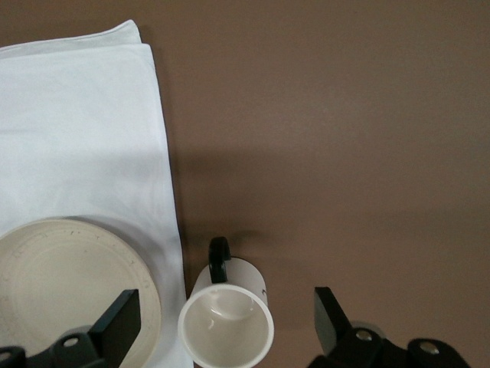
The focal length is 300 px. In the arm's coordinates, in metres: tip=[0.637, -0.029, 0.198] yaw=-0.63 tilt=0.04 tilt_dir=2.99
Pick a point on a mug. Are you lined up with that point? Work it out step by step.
Mug: at (226, 330)
Going straight down, the gripper lands at: (241, 213)
Error right in the image ≈ -0.020 m
Error up in the image ≈ -0.139 m
Image right, in the arm's axes = (cos(yaw), sin(yaw)) = (cos(-0.63), sin(-0.63)) = (0.808, -0.589)
Image up, in the arm's axes = (-sin(yaw), cos(yaw)) = (0.589, 0.808)
Move = error right · image right + error up · image up = -0.020 · (0.808, -0.589) + (-0.139) · (0.589, 0.808) = (-0.098, -0.101) m
Target = tip + move = (0.637, -0.029) + (-0.098, -0.101) = (0.539, -0.130) m
Distance to move = √((-0.098)² + (-0.101)²) = 0.141 m
Lined up (within 0.02 m)? 0.141 ≥ 0.02, so no
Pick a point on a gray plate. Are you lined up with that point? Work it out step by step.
Gray plate: at (62, 277)
Going straight down, the gripper lands at: (241, 213)
Error right in the image ≈ -0.226 m
Error up in the image ≈ -0.078 m
Image right, in the arm's axes = (cos(yaw), sin(yaw)) = (cos(-0.63), sin(-0.63)) = (0.808, -0.589)
Image up, in the arm's axes = (-sin(yaw), cos(yaw)) = (0.589, 0.808)
Move = error right · image right + error up · image up = -0.226 · (0.808, -0.589) + (-0.078) · (0.589, 0.808) = (-0.229, 0.070) m
Target = tip + move = (0.637, -0.029) + (-0.229, 0.070) = (0.408, 0.041) m
Distance to move = √((-0.229)² + 0.070²) = 0.239 m
Lined up (within 0.02 m)? 0.239 ≥ 0.02, so no
